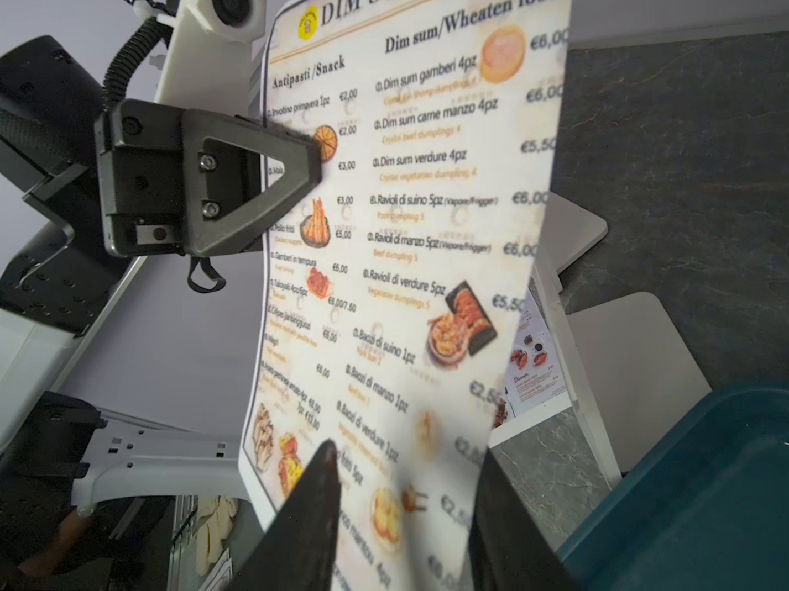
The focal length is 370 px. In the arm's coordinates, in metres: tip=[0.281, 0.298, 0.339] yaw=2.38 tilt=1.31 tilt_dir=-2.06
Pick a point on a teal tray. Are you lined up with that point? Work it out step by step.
Teal tray: at (774, 495)
Spot straight below the gripper: (419, 470)
Offset right in the image ≈ 0.049 m
Offset up in the image ≈ 0.033 m (measured in the arm's xy plane; from this camera angle, the point appears below the landing spot)
Image right, in the arm's axes = (cos(yaw), sin(yaw)) = (cos(2.38), sin(2.38)) = (-0.724, 0.690)
Image up, in the arm's axes = (-sin(yaw), cos(yaw)) = (-0.690, -0.724)
Move = offset right × image right + offset up × image up = 0.049 × (-0.724, 0.690) + 0.033 × (-0.690, -0.724) = (-0.058, 0.010) m
New position = tip + move = (0.281, 0.298) + (-0.058, 0.010) = (0.223, 0.308) m
Distance to move = √((-0.058)² + 0.010²) = 0.059 m
Lined up (within 0.02 m)? 0.059 ≥ 0.02, so no
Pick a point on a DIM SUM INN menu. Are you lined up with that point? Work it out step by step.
DIM SUM INN menu: at (416, 58)
Spot straight below the gripper: (419, 470)
Offset right in the image ≈ 0.044 m
Offset up in the image ≈ 0.087 m
Image right, in the arm's axes = (cos(yaw), sin(yaw)) = (cos(2.38), sin(2.38)) = (-0.724, 0.690)
Image up, in the arm's axes = (-sin(yaw), cos(yaw)) = (-0.690, -0.724)
Move = offset right × image right + offset up × image up = 0.044 × (-0.724, 0.690) + 0.087 × (-0.690, -0.724) = (-0.092, -0.033) m
New position = tip + move = (0.281, 0.298) + (-0.092, -0.033) = (0.189, 0.265) m
Distance to move = √((-0.092)² + (-0.033)²) = 0.098 m
Lined up (within 0.02 m)? 0.098 ≥ 0.02, so no
